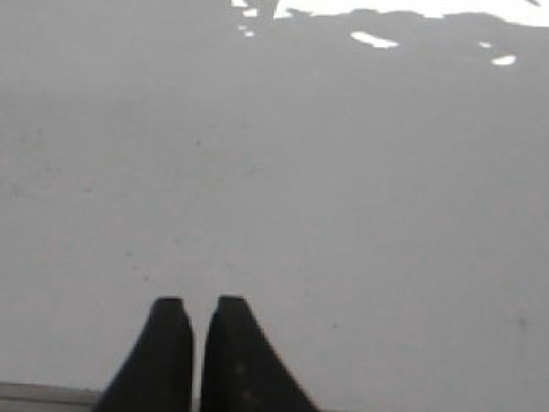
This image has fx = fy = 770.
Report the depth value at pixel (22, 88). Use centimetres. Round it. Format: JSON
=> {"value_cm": 17}
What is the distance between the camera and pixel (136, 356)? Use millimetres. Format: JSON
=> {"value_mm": 95}
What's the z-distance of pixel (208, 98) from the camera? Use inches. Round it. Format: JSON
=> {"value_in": 7}
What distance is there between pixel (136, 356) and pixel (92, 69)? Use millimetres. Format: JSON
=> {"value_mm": 91}
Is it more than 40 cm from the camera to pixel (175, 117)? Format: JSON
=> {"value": false}
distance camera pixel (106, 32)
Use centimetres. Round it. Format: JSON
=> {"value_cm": 17}
